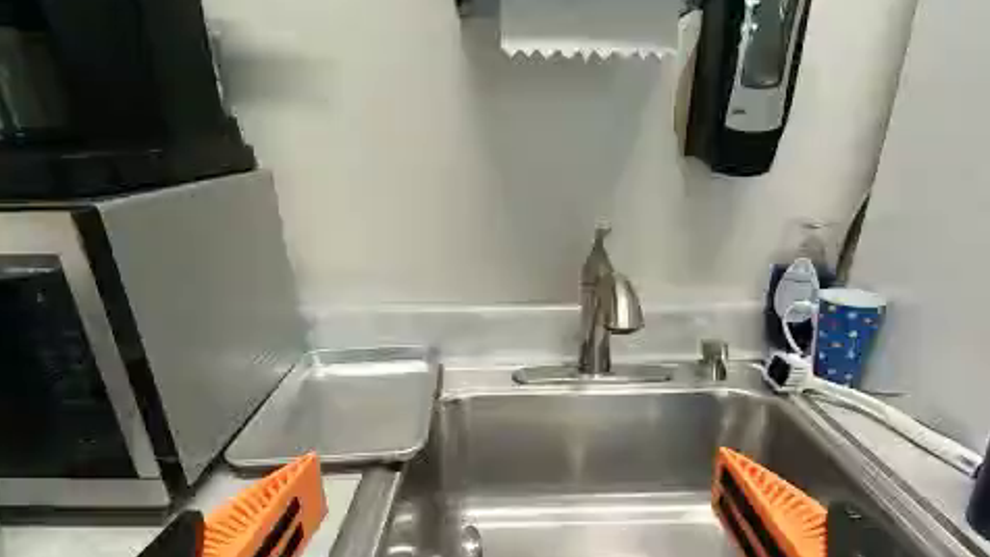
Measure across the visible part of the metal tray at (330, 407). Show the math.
Real size ≈ 23.5 cm
Opposite edges: (259, 410), (432, 405)
Size in pixels = √((432 − 259)² + (410 − 405)²) = 173 px
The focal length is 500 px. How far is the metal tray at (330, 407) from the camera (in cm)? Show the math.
Distance = focal length × real size ÷ size in pixels = 500 × 23.5 ÷ 173 = 67.9 cm
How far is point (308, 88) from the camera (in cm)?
72.6
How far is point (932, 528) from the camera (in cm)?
49.9
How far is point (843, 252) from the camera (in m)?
0.811
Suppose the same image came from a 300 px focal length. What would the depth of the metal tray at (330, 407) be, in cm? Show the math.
Distance = focal length × real size ÷ size in pixels = 300 × 23.5 ÷ 173 = 40.8 cm
